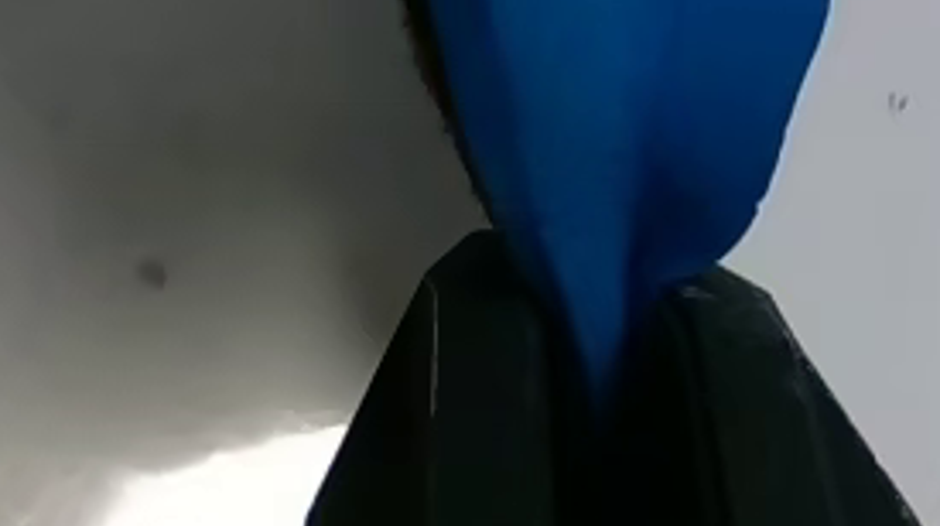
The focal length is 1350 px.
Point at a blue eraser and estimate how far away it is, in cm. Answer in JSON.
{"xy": [623, 39], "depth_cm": 10.9}
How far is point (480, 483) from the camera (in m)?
0.085
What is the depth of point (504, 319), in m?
0.101
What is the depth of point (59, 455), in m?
0.134
